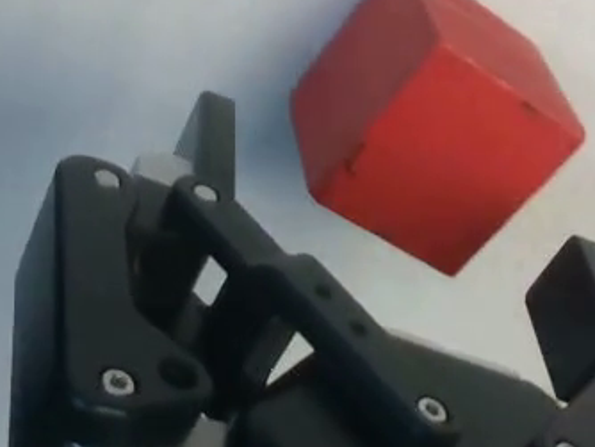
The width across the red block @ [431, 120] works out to 6.7 cm.
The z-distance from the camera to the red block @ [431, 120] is 25.4 cm.
